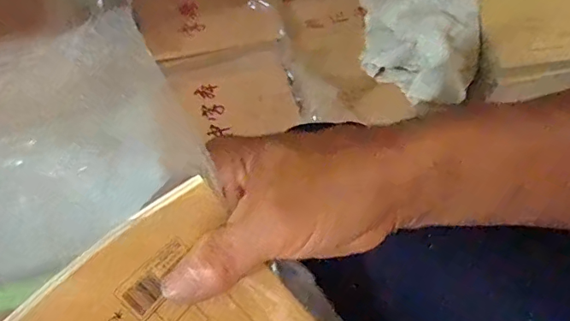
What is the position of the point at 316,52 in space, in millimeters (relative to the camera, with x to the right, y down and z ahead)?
(42, -150, 685)

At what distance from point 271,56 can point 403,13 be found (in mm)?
176

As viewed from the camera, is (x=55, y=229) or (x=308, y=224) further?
(x=55, y=229)

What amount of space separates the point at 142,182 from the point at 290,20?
314 millimetres

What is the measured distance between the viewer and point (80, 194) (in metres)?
0.66

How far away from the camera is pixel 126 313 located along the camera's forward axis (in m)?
0.20

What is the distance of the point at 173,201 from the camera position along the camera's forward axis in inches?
7.78

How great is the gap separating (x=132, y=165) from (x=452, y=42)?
1.475 feet

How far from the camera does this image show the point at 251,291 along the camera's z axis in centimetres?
23.1

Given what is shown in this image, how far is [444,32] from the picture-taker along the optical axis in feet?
1.95

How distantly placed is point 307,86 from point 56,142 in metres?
0.35

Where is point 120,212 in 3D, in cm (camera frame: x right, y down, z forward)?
(-24.0, 7.6, 68.0)

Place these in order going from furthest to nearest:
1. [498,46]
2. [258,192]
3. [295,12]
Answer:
1. [295,12]
2. [498,46]
3. [258,192]

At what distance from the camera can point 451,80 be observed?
60.1 centimetres

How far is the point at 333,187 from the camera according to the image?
0.642ft

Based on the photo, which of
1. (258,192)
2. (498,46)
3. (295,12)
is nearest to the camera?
(258,192)

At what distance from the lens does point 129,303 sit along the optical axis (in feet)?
0.66

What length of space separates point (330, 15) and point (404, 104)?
16.8 centimetres

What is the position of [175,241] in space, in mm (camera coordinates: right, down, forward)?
(-49, 36, 209)

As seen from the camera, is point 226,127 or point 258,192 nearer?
point 258,192

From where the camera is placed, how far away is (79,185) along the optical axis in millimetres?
656

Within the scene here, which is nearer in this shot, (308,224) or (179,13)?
(308,224)

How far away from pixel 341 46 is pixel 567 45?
271 millimetres
